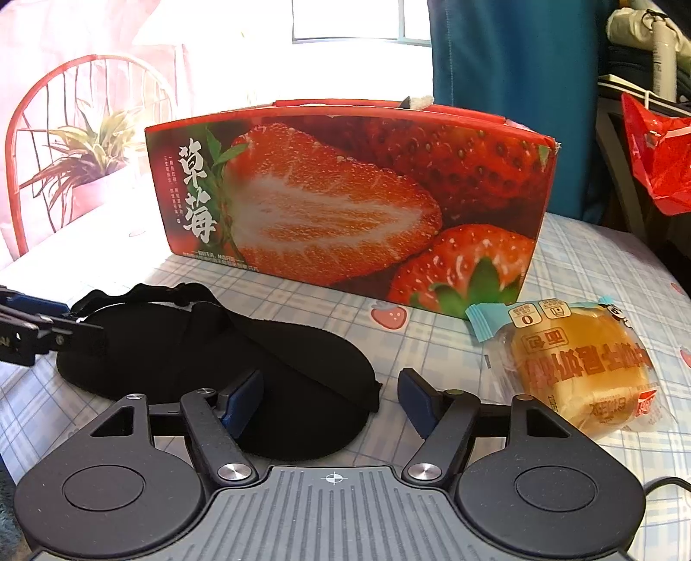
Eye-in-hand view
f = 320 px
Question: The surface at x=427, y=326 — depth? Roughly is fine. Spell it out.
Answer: Twenty-one centimetres

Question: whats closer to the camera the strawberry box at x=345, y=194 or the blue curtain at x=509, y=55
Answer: The strawberry box

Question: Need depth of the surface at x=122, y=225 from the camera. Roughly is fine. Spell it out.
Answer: Thirty-seven centimetres

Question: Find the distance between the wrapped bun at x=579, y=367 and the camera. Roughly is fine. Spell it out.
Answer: Twelve centimetres

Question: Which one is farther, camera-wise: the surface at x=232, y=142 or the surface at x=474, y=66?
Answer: The surface at x=474, y=66

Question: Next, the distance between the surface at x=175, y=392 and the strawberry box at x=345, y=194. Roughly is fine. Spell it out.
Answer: Fifteen centimetres

